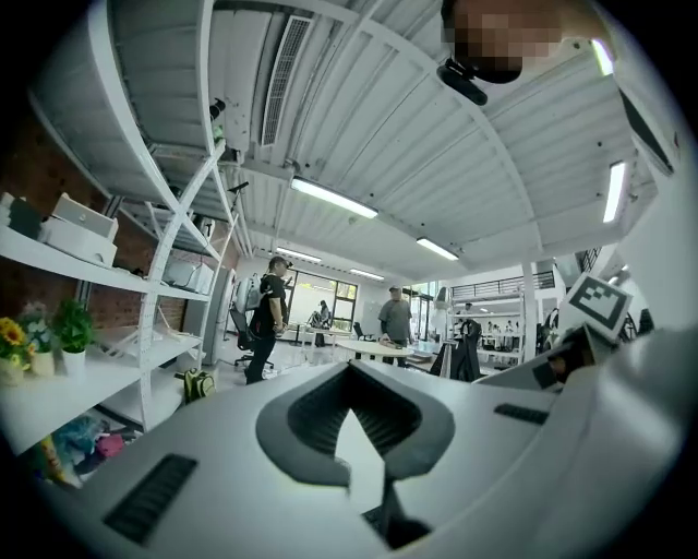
I'd like the distance from the camera to pixel (452, 151). Report lengths in m. Roughly is fine. Answer: Measured from the camera, pixel (452, 151) is 1.4 meters away.
Is pixel (226, 351) or pixel (335, 250) the nearer one? Answer: Out of pixel (226, 351) and pixel (335, 250), closest to the camera is pixel (226, 351).
What depth would a depth sensor at the camera report for pixel (313, 308) (m)? Roughly is fine. Answer: Pixel (313, 308) is at a depth of 5.0 meters.
Camera distance of pixel (347, 142) (m)? Roughly is fine. Answer: The camera depth at pixel (347, 142) is 1.5 meters.
